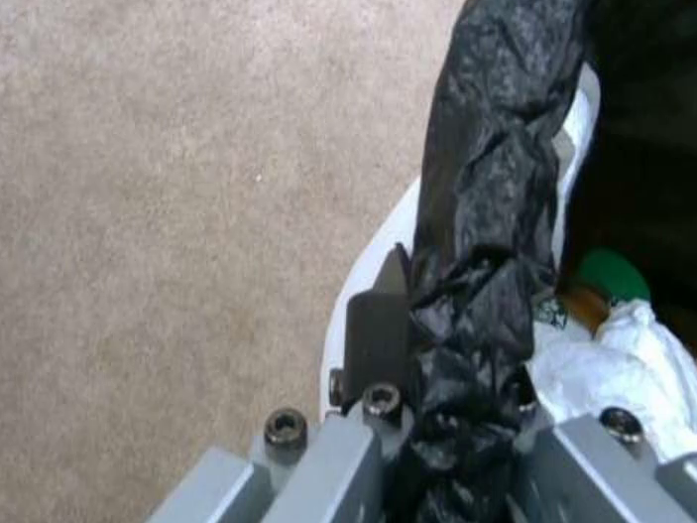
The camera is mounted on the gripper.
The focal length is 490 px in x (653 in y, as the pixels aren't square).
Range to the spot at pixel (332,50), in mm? 690 millimeters
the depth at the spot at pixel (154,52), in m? 0.60 meters
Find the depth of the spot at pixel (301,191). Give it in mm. 576 millimeters
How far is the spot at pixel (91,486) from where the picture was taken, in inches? 16 inches
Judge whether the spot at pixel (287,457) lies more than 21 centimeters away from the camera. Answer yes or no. No
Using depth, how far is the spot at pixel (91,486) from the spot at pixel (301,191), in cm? 31 centimeters
